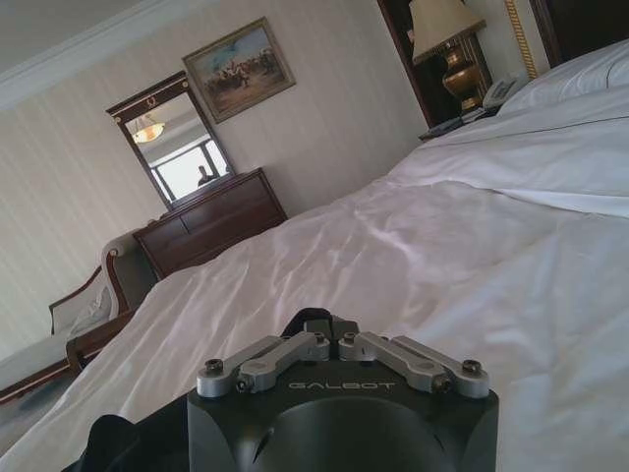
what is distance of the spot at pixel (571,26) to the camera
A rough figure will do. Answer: 65 in
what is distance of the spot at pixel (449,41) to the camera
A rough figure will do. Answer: 85 in
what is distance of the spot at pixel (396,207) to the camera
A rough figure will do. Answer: 41 in
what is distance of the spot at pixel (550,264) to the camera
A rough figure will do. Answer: 18 in
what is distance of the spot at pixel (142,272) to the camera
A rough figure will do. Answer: 126 in
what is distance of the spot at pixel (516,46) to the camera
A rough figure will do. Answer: 80 in
